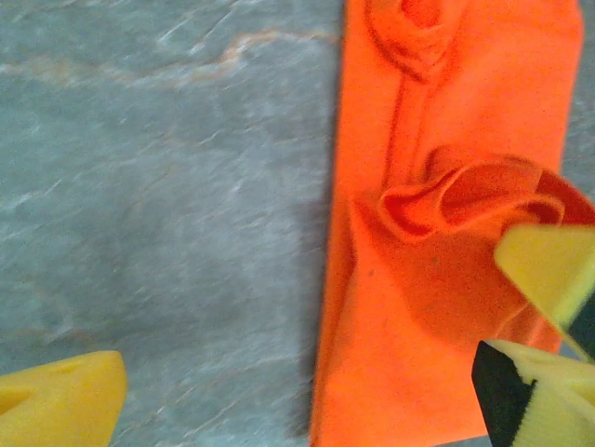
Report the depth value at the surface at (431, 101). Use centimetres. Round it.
About 21 centimetres
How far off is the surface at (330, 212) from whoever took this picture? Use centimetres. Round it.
About 19 centimetres
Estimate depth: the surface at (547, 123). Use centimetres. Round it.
About 24 centimetres
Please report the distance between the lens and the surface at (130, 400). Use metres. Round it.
About 0.15 metres
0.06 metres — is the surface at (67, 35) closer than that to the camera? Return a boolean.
False
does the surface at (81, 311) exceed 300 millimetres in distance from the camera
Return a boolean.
False
